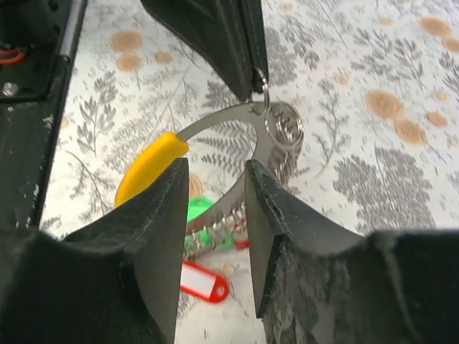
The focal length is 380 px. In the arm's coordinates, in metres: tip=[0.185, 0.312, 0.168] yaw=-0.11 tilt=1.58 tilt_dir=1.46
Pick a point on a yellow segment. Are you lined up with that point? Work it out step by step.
Yellow segment: at (167, 147)
Where the gripper would land if lowered vertically: (208, 292)
Offset right in the image ≈ -0.022 m
Offset up in the image ≈ 0.019 m
Image right, in the arm's axes = (cos(yaw), sin(yaw)) = (cos(-0.11), sin(-0.11)) = (0.994, -0.110)
Image up, in the arm's axes = (-sin(yaw), cos(yaw)) = (0.110, 0.994)
Move = offset right × image right + offset up × image up = -0.022 × (0.994, -0.110) + 0.019 × (0.110, 0.994) = (-0.020, 0.021) m
Goal = tip + move = (0.185, 0.312) + (-0.020, 0.021) = (0.165, 0.333) m
Length of the move = √((-0.020)² + 0.021²) = 0.029 m
Lined up (within 0.02 m)? 0.029 ≥ 0.02, so no
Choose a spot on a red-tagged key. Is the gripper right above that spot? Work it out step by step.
Red-tagged key: at (200, 283)
Where the gripper would land if lowered vertically: (208, 292)
Offset right in the image ≈ -0.006 m
Offset up in the image ≈ 0.007 m
Image right, in the arm's axes = (cos(yaw), sin(yaw)) = (cos(-0.11), sin(-0.11)) = (0.994, -0.110)
Image up, in the arm's axes = (-sin(yaw), cos(yaw)) = (0.110, 0.994)
Move = offset right × image right + offset up × image up = -0.006 × (0.994, -0.110) + 0.007 × (0.110, 0.994) = (-0.005, 0.008) m
Goal = tip + move = (0.185, 0.312) + (-0.005, 0.008) = (0.180, 0.320) m
Length of the move = √((-0.005)² + 0.008²) = 0.009 m
Lined up (within 0.02 m)? 0.009 < 0.02, so yes
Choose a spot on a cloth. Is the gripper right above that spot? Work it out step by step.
Cloth: at (394, 48)
Where the gripper would land if lowered vertically: (208, 292)
Offset right in the image ≈ 0.225 m
Offset up in the image ≈ 0.288 m
Image right, in the arm's axes = (cos(yaw), sin(yaw)) = (cos(-0.11), sin(-0.11)) = (0.994, -0.110)
Image up, in the arm's axes = (-sin(yaw), cos(yaw)) = (0.110, 0.994)
Move = offset right × image right + offset up × image up = 0.225 × (0.994, -0.110) + 0.288 × (0.110, 0.994) = (0.255, 0.262) m
Goal = tip + move = (0.185, 0.312) + (0.255, 0.262) = (0.440, 0.574) m
Length of the move = √(0.255² + 0.262²) = 0.366 m
Lined up (within 0.02 m)? 0.366 ≥ 0.02, so no
